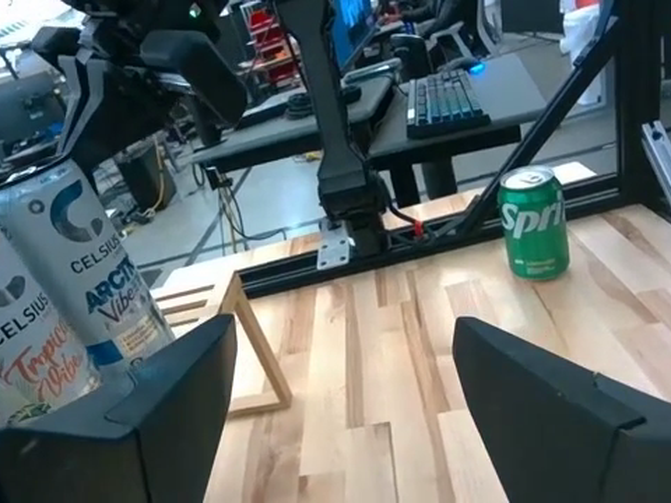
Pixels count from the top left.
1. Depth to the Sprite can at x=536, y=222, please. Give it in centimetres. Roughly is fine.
51 cm
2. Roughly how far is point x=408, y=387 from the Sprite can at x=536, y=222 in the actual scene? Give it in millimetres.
226 mm
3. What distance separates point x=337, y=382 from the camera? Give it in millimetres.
500 mm
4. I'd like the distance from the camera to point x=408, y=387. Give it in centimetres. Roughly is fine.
46 cm
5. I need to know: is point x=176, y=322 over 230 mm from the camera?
yep
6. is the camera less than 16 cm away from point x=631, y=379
nope
